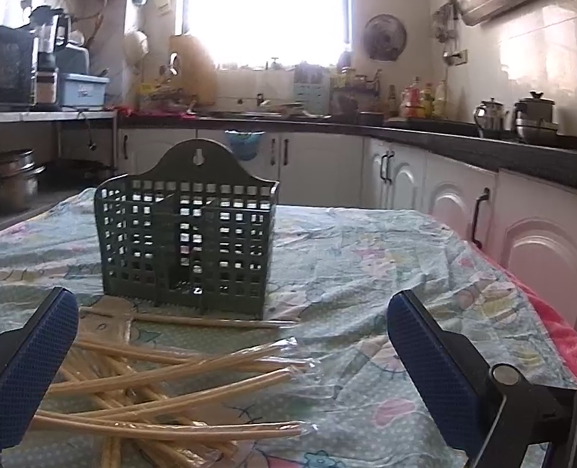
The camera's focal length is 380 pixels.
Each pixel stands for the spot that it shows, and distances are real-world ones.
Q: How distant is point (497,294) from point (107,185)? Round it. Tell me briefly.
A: Around 0.46 m, point to point.
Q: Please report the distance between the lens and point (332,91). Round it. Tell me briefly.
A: I'd say 2.21 m.
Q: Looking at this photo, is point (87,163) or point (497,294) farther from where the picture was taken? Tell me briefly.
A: I think point (87,163).
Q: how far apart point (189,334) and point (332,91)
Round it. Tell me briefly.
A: 2.15 m or so.
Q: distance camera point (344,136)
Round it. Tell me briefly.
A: Estimated at 1.80 m.
